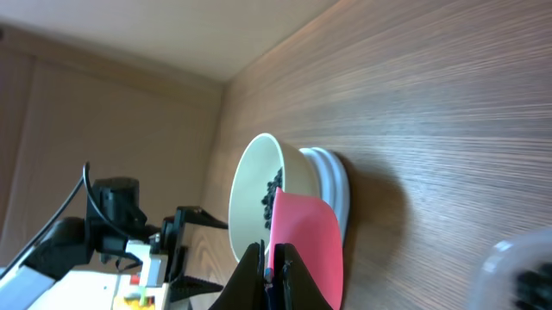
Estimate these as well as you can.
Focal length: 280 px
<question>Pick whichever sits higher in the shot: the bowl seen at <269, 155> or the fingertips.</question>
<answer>The bowl seen at <269, 155>.</answer>
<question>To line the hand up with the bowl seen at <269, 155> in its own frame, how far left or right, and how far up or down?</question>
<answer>Left by 0.7 centimetres, down by 10.0 centimetres.</answer>
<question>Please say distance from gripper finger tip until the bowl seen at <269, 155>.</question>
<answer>Roughly 31.7 centimetres.</answer>
